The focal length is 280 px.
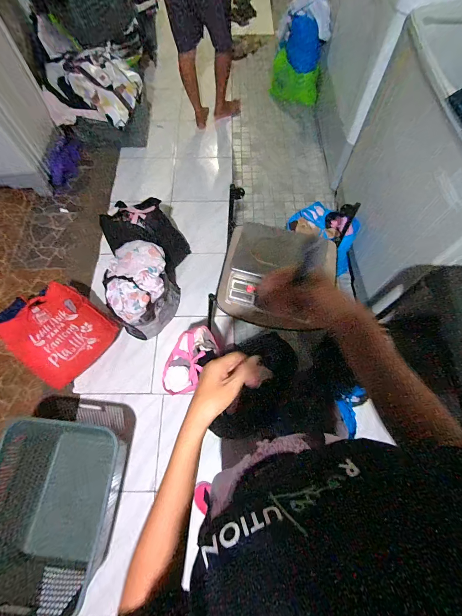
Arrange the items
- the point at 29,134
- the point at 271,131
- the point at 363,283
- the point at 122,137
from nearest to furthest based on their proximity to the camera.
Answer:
the point at 363,283, the point at 29,134, the point at 122,137, the point at 271,131

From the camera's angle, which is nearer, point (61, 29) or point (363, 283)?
point (363, 283)

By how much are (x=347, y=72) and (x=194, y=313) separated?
1.560 m

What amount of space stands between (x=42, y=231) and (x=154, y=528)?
1849 mm

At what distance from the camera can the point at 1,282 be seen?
5.104ft

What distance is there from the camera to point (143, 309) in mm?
1119

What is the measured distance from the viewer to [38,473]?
1.187m

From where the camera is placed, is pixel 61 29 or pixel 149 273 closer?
pixel 149 273

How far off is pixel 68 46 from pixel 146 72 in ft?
1.737

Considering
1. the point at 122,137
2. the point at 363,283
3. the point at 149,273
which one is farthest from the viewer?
the point at 122,137

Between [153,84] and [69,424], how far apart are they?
2.437 meters

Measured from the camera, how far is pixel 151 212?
4.260 feet

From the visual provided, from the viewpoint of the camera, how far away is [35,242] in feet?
5.466

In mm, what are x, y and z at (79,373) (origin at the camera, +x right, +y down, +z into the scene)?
(-731, 317, 1361)

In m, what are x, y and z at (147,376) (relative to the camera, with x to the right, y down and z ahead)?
(-0.422, 0.348, 1.424)

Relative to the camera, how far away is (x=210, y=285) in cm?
149.6

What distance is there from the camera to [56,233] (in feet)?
5.643

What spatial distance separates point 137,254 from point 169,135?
4.538 ft

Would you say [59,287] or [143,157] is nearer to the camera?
[59,287]

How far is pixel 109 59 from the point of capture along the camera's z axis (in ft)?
5.391

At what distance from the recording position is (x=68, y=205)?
176.6 cm

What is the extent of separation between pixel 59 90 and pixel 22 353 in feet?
5.163

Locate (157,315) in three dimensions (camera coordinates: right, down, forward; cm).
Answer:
(-32.2, 3.2, 124.1)
